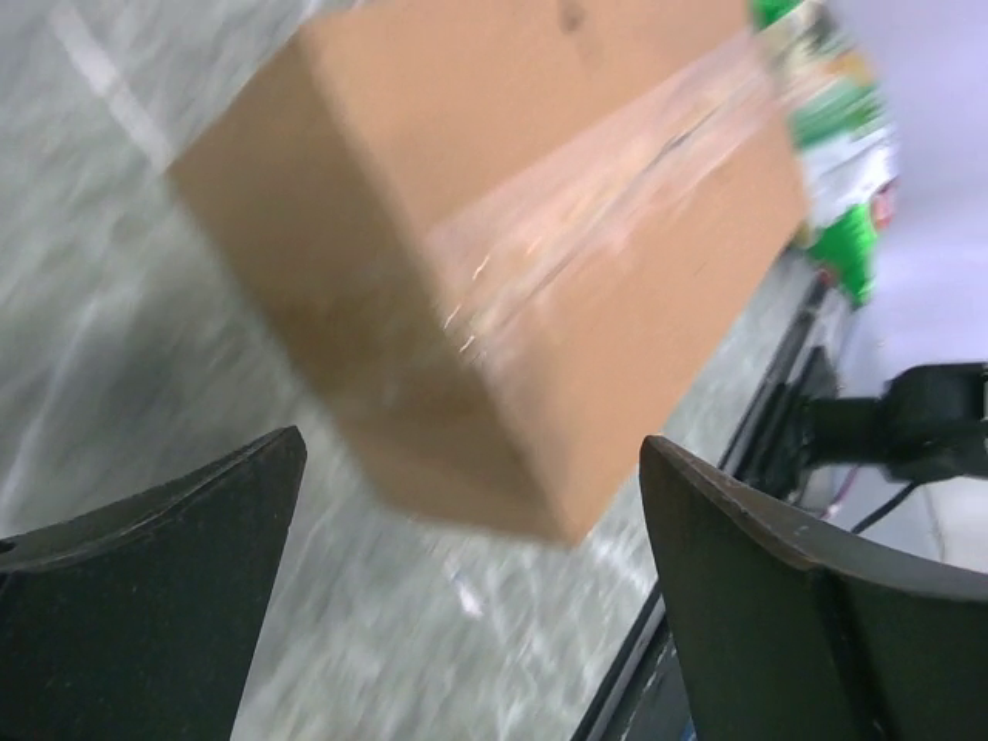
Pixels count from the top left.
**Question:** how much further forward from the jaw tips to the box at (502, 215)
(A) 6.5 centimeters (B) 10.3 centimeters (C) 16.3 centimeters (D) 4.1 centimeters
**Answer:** A

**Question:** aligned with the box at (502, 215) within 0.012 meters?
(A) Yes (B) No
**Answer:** B

